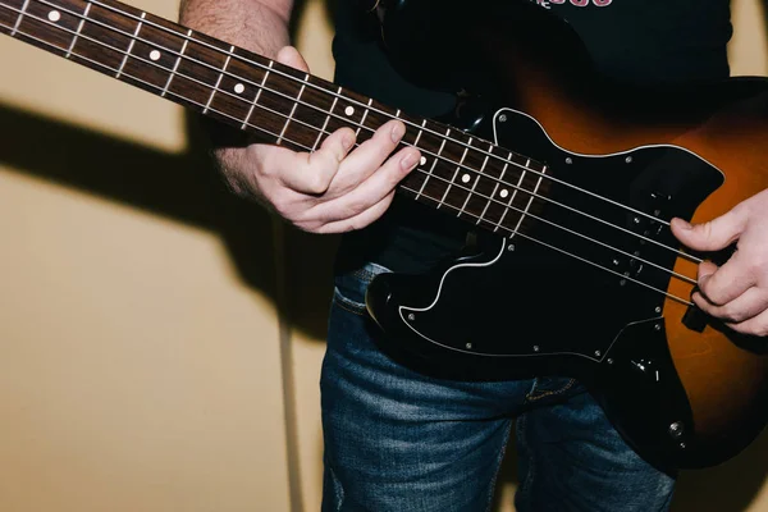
[request] Does the black pickguard fit in 100mm of space side to side?
[reply] no
[request] The black pickguard is how far from the camera? A rough figure will do. Use a full sentence.
[reply] The distance from the camera to the black pickguard comes out to 924mm.
